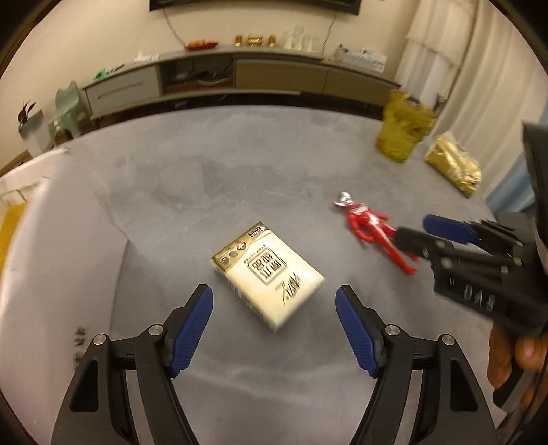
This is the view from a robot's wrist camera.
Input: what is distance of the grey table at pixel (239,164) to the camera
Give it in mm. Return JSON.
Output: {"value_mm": 256}
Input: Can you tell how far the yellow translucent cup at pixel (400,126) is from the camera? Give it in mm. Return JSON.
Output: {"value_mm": 256}
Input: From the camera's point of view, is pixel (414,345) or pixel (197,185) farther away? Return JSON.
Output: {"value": "pixel (197,185)"}
